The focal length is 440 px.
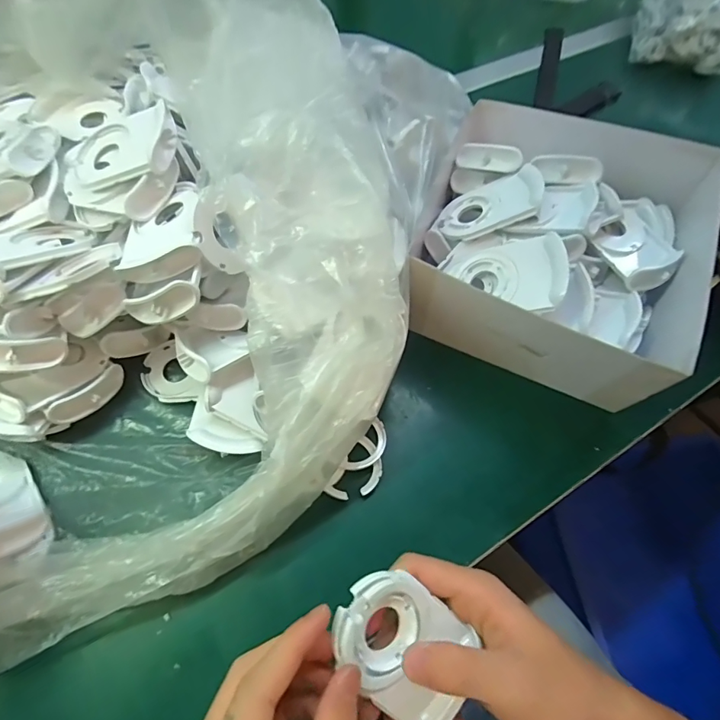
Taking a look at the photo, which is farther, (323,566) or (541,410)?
(541,410)

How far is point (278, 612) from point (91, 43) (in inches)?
19.41

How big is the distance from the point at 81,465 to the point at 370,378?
0.225 m

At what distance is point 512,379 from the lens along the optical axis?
37.6 cm

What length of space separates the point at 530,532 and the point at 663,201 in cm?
72.9

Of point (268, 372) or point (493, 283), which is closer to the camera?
point (268, 372)

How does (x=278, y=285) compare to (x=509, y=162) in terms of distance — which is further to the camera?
(x=509, y=162)

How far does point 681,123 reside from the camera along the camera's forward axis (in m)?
0.640

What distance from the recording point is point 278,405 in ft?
0.909

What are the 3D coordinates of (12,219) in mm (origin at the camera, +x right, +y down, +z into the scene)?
(-253, -102, 320)

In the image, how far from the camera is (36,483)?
31.3cm

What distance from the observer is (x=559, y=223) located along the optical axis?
349 mm

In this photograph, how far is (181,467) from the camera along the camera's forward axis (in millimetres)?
322

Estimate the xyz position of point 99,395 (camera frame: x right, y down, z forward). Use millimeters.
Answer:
(-192, 26, 324)

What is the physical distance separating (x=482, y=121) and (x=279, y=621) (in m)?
0.441

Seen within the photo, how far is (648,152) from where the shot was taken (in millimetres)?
373

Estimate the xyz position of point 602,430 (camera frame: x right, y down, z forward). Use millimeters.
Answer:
(198, 57, 359)

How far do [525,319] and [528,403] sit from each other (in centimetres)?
10.5

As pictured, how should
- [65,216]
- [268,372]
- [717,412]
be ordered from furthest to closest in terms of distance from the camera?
[717,412] → [65,216] → [268,372]

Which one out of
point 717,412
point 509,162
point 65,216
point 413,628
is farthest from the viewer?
point 717,412

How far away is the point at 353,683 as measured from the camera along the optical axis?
0.650 ft

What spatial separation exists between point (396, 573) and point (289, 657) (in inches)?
2.56

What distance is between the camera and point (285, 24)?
328 mm
